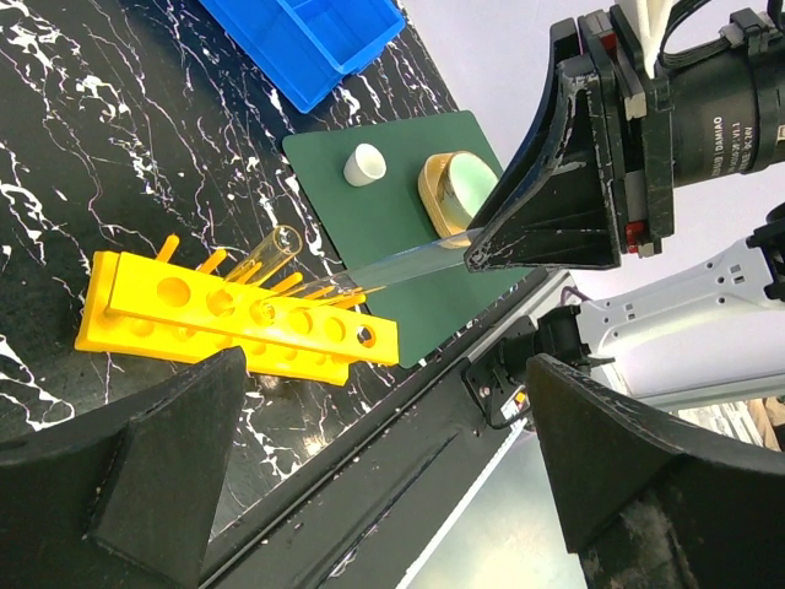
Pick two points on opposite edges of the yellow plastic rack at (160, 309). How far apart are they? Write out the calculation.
True span ≈ 23.7 cm
Opposite edges: (88, 289), (396, 330)
Span in pixels = sqrt((396 - 88)^2 + (330 - 289)^2) = 311 px
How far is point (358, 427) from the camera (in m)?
0.486
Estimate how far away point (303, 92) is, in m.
0.550
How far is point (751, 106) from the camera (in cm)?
18.1
